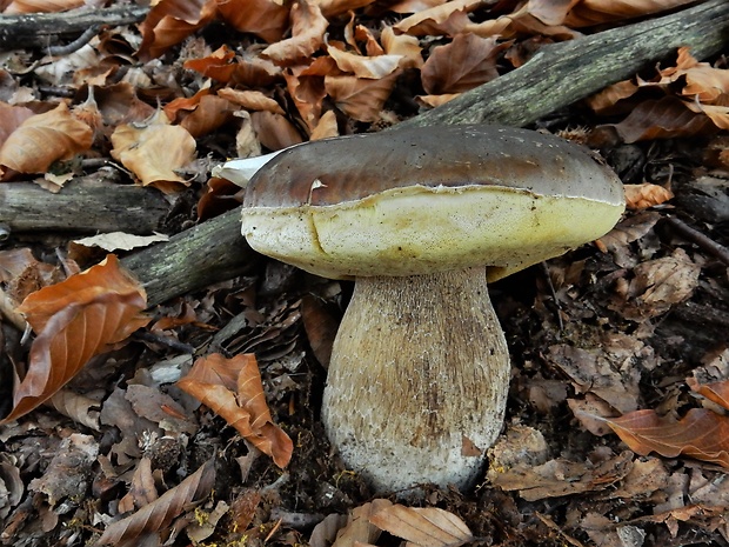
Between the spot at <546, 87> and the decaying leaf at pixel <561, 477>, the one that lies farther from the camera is the spot at <546, 87>.
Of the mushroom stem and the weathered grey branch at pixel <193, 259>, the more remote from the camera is the weathered grey branch.
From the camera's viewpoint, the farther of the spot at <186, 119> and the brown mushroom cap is the spot at <186, 119>.
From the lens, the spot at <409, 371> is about 30.4 centimeters away.
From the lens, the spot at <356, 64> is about 40.6 centimeters away.
